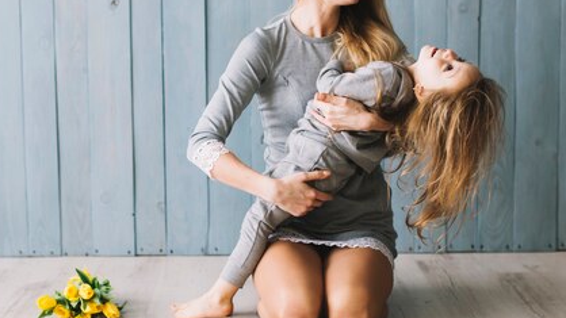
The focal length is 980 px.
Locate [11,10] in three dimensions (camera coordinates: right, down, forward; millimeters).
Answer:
(-835, -458, 2976)

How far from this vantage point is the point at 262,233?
2439mm

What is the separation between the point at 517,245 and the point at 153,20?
4.38ft

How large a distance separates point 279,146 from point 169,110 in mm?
572

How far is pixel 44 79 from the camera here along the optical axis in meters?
3.01

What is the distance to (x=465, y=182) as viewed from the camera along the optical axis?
93.0 inches

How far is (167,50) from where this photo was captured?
3.01 metres

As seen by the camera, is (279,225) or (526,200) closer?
(279,225)

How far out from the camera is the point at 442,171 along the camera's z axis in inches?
92.0

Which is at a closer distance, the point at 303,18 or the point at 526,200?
the point at 303,18

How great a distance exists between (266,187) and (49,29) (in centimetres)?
103

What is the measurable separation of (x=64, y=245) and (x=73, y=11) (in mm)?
736

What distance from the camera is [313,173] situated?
7.76ft

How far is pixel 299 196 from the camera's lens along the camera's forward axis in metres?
2.36

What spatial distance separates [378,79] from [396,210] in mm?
828

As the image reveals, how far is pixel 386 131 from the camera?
241 centimetres

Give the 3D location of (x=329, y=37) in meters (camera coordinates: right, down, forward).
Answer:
(0.12, -0.32, 2.58)

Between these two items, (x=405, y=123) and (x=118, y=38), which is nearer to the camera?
(x=405, y=123)

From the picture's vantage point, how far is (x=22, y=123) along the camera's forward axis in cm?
302

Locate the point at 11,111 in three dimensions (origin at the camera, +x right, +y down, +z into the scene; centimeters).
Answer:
(-84, -15, 302)

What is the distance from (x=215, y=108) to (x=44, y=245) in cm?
91
